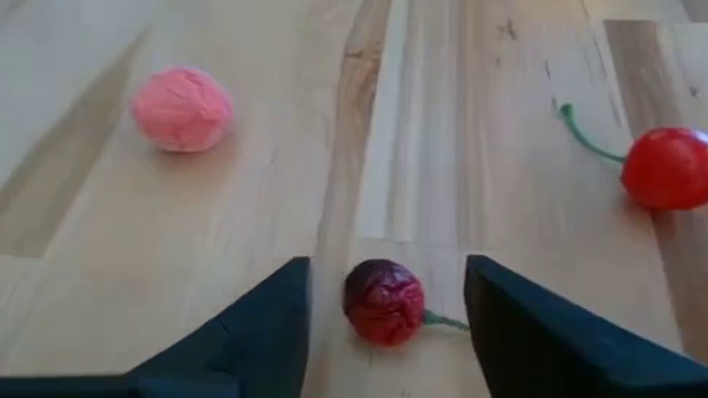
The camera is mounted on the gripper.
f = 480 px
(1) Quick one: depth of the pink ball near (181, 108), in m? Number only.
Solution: 0.15
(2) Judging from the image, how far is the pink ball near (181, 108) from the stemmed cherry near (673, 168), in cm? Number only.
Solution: 14
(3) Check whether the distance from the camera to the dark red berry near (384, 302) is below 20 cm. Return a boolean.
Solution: true
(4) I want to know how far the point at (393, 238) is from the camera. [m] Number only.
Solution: 0.14
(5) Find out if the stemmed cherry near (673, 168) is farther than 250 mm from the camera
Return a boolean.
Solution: false
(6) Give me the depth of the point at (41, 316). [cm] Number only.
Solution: 13
